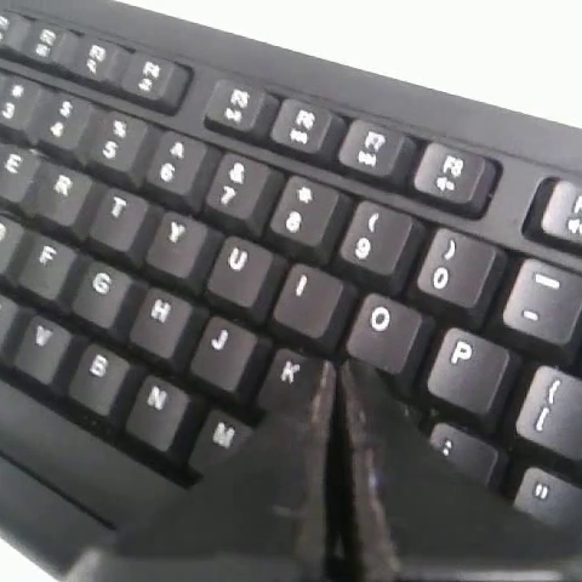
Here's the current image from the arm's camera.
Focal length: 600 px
To point right at the keyboard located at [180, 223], the image-frame shift for the gripper is up.
The keyboard has a depth from the camera of 15 cm.
The lateral move that lines the hand up with the keyboard is 4 cm to the left.
